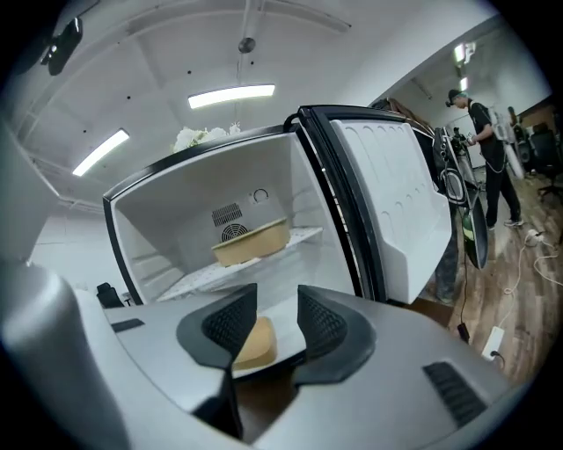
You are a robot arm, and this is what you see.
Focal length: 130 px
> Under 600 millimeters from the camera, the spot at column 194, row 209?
Yes
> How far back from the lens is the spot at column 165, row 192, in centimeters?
21.3 centimeters
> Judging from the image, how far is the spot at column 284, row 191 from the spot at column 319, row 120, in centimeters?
20.5 centimeters
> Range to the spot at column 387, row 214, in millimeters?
229 millimeters
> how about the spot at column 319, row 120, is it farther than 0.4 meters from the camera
No
